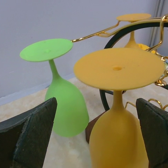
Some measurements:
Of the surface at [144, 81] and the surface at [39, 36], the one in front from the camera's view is the surface at [144, 81].
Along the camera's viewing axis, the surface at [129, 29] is 19.8 cm out.
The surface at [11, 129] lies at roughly 7.5 cm from the camera.
